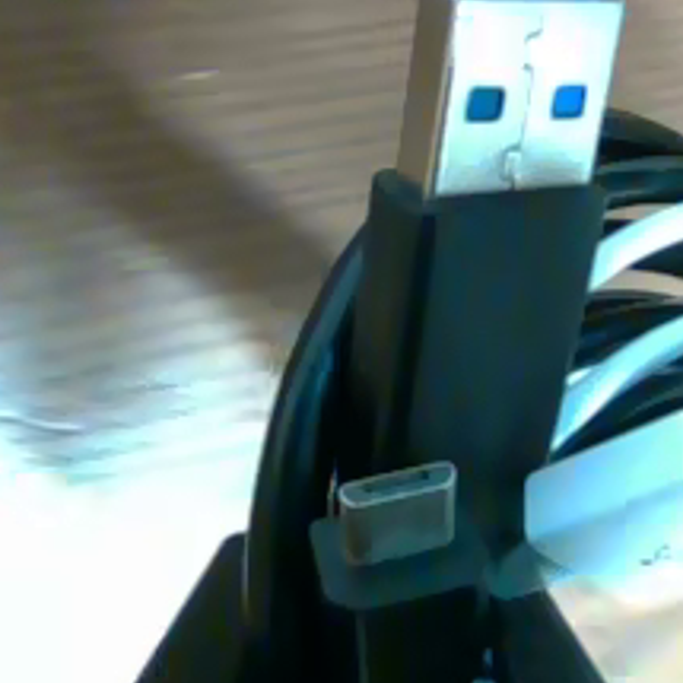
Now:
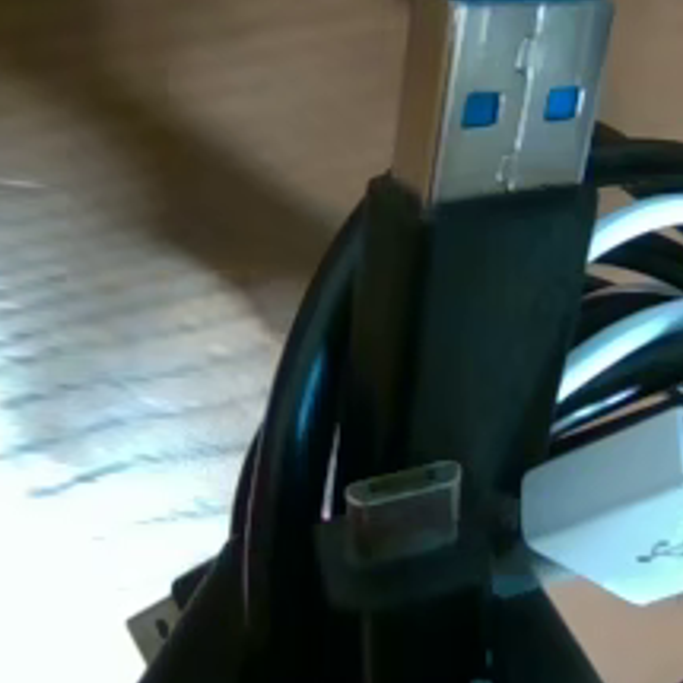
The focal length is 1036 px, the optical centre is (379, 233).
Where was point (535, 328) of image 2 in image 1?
on the gripper
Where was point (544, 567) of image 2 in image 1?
on the gripper
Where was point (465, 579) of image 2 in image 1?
on the gripper
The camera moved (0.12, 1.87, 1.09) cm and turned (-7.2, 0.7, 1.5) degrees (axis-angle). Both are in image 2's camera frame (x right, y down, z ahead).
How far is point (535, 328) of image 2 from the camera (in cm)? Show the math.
In image 1: it moves with the camera, so can't triangulate
Depth by eye ~ 8.1 cm
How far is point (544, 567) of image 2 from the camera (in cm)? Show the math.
In image 1: it moves with the camera, so can't triangulate
Depth by eye ~ 8.5 cm
